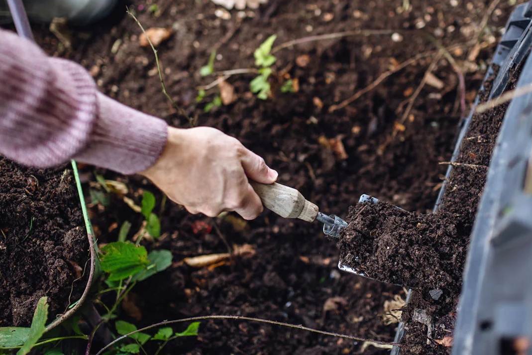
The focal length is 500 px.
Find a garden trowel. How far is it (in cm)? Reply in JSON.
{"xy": [296, 207], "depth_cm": 55.7}
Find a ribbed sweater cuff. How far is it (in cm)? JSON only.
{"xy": [124, 138], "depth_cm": 46.9}
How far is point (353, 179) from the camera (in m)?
0.80
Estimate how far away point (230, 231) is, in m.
0.78
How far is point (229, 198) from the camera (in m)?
0.52
